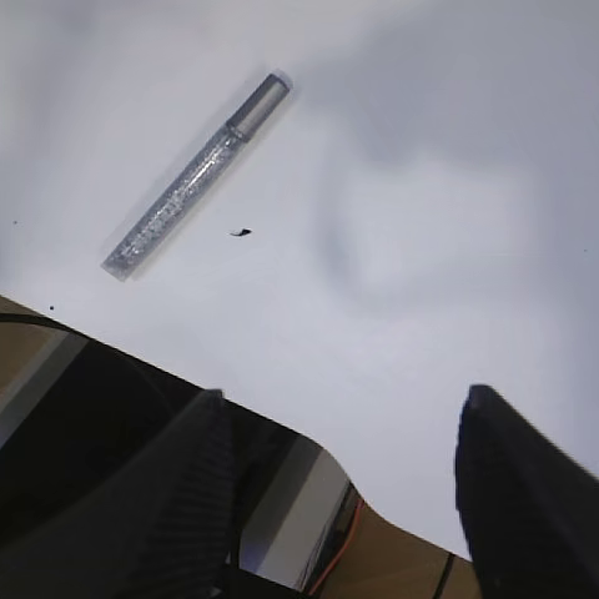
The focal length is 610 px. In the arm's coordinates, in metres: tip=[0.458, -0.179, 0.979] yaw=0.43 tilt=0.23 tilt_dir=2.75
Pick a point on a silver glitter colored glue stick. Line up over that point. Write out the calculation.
Silver glitter colored glue stick: at (240, 127)
Going straight down, the gripper lands at: (392, 230)
Offset right in the picture ≈ -0.072 m
Offset up in the picture ≈ 0.049 m
Picture right, in the arm's axes = (cos(yaw), sin(yaw)) = (cos(0.43), sin(0.43)) = (0.909, 0.417)
Picture up, in the arm's axes = (-sin(yaw), cos(yaw)) = (-0.417, 0.909)
Move = offset right * picture right + offset up * picture up = -0.072 * (0.909, 0.417) + 0.049 * (-0.417, 0.909) = (-0.086, 0.015) m
New position = tip + move = (0.458, -0.179) + (-0.086, 0.015) = (0.372, -0.164) m
Length of the move = sqrt((-0.086)^2 + 0.015^2) = 0.087 m
Lined up already (within 0.02 m)? 0.087 >= 0.02, so no
